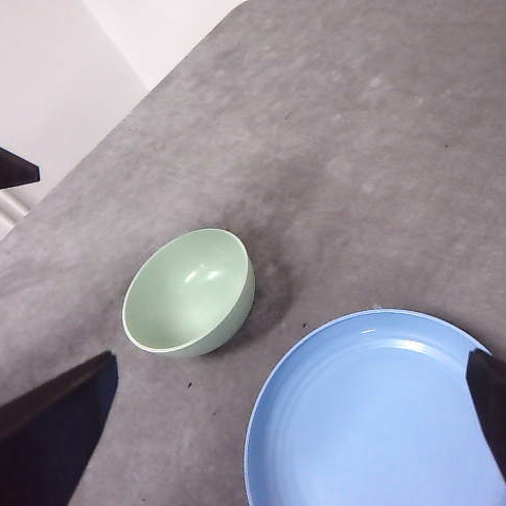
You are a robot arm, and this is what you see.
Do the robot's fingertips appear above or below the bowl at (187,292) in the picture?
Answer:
below
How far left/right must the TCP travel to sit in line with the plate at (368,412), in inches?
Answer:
right 2.3 in
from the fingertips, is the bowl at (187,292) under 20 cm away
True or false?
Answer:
false
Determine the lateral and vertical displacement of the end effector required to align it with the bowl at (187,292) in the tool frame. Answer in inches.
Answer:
left 4.6 in; down 6.3 in
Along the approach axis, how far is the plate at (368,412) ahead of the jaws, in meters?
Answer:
about 0.189 m
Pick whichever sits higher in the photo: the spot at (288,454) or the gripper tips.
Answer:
the gripper tips
